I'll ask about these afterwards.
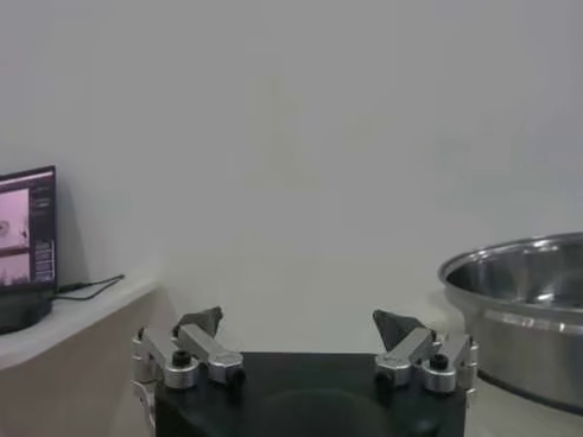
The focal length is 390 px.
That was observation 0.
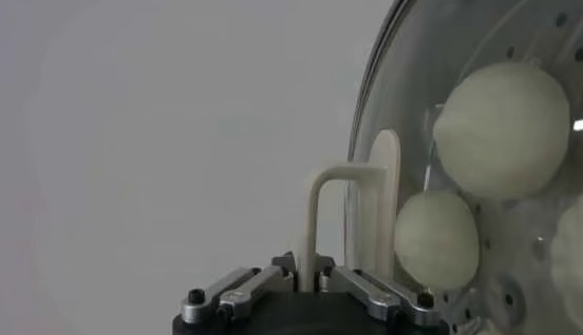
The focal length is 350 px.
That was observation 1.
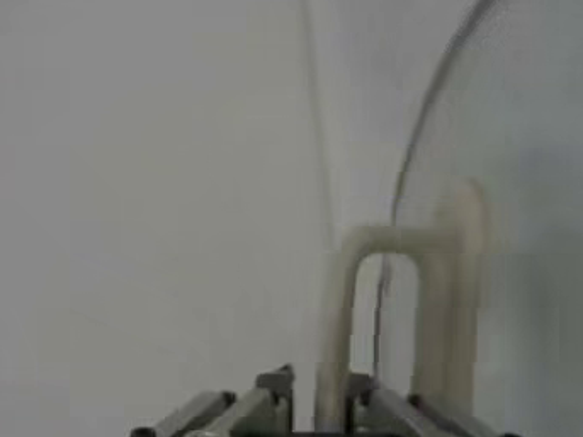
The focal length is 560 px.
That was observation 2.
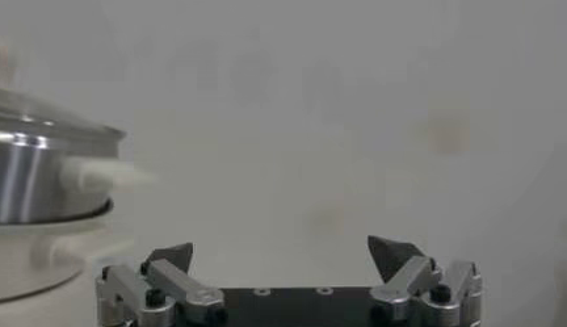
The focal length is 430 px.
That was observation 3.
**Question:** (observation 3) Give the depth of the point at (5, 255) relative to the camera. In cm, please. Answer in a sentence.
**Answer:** From the lens, the point at (5, 255) is about 29.3 centimeters away.

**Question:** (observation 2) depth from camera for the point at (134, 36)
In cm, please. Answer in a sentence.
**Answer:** The point at (134, 36) is at a depth of 52.6 centimeters.

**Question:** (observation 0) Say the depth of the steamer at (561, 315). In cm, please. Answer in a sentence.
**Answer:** In camera coordinates, the steamer at (561, 315) has a depth of 25.8 centimeters.

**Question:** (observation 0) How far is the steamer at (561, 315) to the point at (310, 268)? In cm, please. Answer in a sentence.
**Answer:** The segment joining the steamer at (561, 315) and the point at (310, 268) has a length of 48.2 centimeters.

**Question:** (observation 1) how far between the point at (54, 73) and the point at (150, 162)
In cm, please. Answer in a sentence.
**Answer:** The straight-line distance between the point at (54, 73) and the point at (150, 162) is 17.0 centimeters.

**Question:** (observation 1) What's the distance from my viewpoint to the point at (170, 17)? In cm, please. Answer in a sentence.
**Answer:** The z-distance from the camera to the point at (170, 17) is 47.8 centimeters.

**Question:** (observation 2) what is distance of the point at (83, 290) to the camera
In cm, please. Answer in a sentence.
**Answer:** The distance between the camera and the point at (83, 290) comes out to 53.8 centimeters.

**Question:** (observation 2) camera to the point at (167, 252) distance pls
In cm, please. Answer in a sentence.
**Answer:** Measured from the camera, the point at (167, 252) is 54.4 centimeters away.

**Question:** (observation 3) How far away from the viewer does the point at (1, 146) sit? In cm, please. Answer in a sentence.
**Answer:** Relative to the camera, the point at (1, 146) sits at a depth of 28.0 centimeters.

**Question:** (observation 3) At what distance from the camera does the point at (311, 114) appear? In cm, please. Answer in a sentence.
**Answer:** Along the camera's viewing axis, the point at (311, 114) is 69.1 centimeters out.

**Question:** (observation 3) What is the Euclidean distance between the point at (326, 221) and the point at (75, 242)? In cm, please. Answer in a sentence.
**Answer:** Between the point at (326, 221) and the point at (75, 242), the distance is 43.5 centimeters.

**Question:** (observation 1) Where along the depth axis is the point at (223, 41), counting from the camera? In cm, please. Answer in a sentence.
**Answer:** The distance between the camera and the point at (223, 41) comes out to 48.3 centimeters.

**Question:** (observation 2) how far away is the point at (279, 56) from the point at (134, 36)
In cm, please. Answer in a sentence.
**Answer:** The distance of the point at (134, 36) from the point at (279, 56) is about 13.6 centimeters.

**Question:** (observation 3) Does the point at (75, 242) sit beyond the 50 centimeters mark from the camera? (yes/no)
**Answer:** No

